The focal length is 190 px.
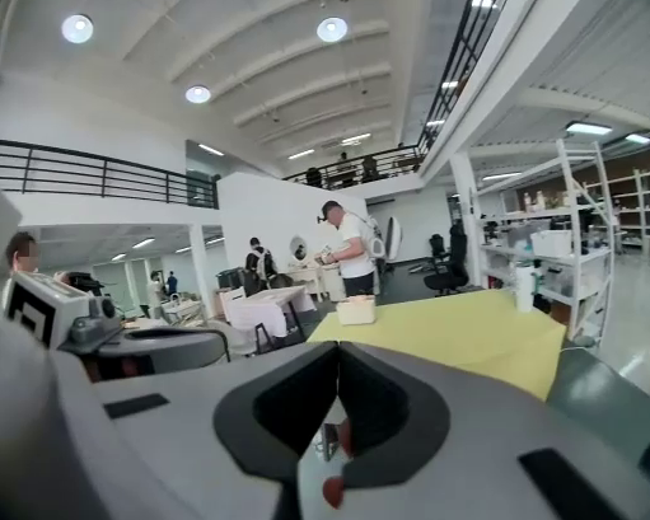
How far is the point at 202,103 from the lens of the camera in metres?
4.365

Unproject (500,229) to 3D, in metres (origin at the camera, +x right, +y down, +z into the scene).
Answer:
(2.315, -0.373, 1.929)

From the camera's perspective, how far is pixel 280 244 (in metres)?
4.614

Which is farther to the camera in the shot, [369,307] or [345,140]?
[345,140]

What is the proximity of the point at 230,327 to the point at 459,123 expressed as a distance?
386.8 centimetres

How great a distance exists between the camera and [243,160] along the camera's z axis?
21.076 ft

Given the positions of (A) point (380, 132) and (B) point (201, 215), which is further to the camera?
(A) point (380, 132)

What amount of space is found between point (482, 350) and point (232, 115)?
8.210 meters

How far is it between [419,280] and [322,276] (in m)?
2.291

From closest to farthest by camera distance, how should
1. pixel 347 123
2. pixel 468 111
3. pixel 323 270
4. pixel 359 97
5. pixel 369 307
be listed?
pixel 369 307 < pixel 468 111 < pixel 323 270 < pixel 359 97 < pixel 347 123

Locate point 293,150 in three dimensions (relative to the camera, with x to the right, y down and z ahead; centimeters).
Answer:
(-155.7, -509.4, 814.0)

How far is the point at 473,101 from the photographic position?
150.2cm

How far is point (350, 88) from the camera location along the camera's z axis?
4951 millimetres

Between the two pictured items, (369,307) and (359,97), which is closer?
(369,307)

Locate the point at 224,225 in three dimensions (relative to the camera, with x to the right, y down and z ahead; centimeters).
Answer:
(-283.5, -93.2, 505.0)

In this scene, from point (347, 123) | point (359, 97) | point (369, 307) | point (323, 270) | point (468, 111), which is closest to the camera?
point (369, 307)

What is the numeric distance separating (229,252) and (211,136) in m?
3.765

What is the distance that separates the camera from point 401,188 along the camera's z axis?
507.4 centimetres

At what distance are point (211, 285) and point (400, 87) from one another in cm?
774.2

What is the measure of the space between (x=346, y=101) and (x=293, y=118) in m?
2.125

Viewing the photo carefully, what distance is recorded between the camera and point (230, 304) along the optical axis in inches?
82.93

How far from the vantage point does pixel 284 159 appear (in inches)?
340.70

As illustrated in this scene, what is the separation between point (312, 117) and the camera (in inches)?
245.14
